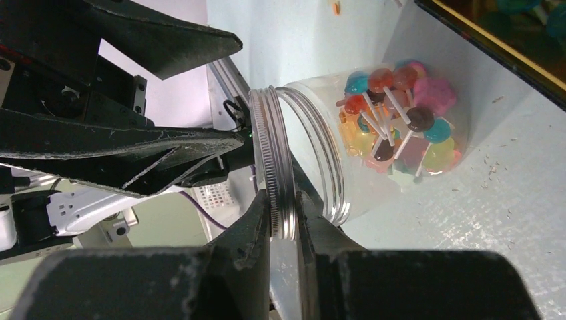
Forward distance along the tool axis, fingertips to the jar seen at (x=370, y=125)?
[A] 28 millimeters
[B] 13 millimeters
A
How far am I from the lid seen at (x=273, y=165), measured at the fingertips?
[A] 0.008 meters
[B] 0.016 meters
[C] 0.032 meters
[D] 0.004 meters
C
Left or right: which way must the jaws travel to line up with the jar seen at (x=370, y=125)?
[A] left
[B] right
B
